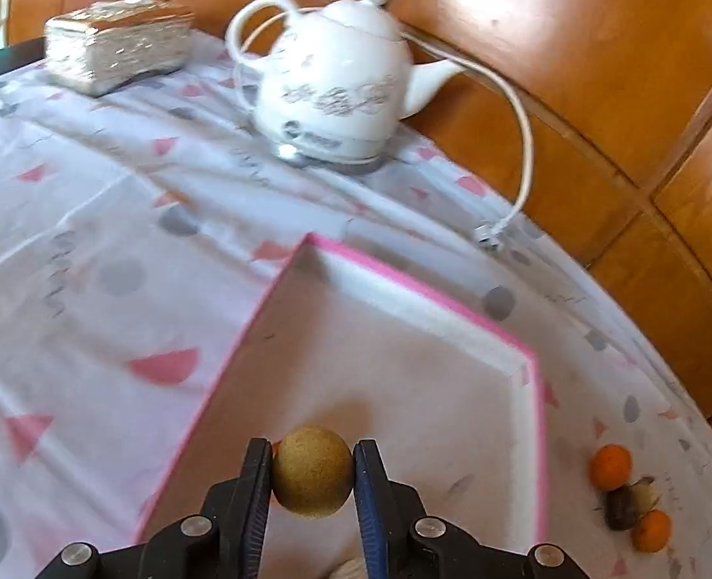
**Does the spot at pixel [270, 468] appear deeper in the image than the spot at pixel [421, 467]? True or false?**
false

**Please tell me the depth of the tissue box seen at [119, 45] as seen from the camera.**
33.6 cm

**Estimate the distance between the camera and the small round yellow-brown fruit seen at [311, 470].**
9.7 cm

